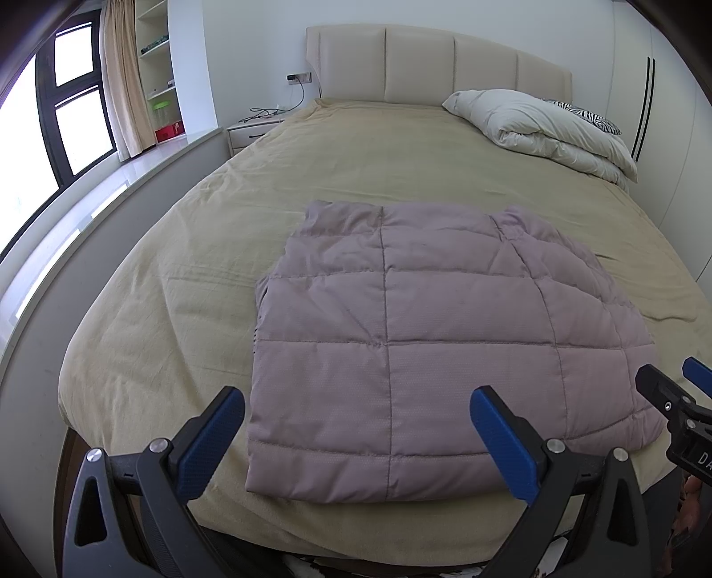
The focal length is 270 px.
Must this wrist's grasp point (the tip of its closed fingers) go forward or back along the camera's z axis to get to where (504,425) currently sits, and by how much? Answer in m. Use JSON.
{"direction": "back", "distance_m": 0.058}

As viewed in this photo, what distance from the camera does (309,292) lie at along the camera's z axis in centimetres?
26.7

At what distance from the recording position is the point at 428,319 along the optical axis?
0.229m

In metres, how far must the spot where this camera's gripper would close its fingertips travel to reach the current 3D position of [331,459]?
0.093

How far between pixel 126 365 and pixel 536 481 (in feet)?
1.314

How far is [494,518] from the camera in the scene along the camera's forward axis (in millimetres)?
161

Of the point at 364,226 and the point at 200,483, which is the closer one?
the point at 200,483

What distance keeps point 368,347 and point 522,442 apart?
166 millimetres

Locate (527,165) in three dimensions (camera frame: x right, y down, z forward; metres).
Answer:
(0.559, -0.463, 0.674)

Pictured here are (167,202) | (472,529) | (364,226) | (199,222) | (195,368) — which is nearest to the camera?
(472,529)

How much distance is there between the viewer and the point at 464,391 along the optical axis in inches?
7.59

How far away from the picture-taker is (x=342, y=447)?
183 mm

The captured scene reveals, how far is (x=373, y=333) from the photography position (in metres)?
0.231

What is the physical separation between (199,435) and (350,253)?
25.2cm

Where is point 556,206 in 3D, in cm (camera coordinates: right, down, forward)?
(48.4, -24.4, 50.0)

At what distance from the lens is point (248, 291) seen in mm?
324

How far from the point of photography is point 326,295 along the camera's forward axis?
26.0 cm

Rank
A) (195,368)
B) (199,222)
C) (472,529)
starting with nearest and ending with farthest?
(472,529), (195,368), (199,222)

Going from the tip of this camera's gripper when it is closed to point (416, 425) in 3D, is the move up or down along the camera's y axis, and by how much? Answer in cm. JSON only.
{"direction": "down", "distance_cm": 5.3}

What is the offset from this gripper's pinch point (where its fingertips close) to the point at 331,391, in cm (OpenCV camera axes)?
(-1.9, 3.1, 7.4)

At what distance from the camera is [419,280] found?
25.5cm

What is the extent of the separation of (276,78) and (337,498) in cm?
215.3

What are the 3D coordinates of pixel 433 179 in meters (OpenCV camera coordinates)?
(0.171, -0.284, 0.544)

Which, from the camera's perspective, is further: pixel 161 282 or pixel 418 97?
pixel 418 97

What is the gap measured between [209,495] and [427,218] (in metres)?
0.399

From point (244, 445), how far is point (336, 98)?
1.835 m

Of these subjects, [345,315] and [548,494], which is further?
[345,315]
